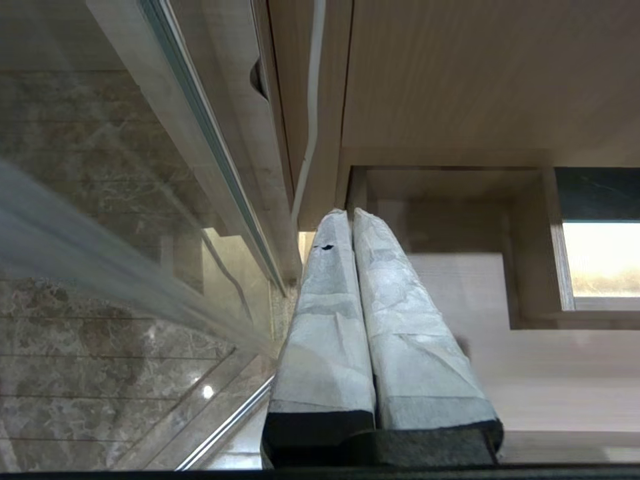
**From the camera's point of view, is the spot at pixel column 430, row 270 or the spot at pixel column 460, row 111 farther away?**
The spot at pixel column 430, row 270

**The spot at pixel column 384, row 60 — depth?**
Approx. 346 millimetres

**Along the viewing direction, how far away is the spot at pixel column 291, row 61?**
Approx. 349 millimetres

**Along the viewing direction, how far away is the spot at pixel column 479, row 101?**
Approx. 399 millimetres

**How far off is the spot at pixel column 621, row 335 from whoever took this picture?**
Approx. 667 millimetres

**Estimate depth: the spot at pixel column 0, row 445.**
Approx. 765 millimetres

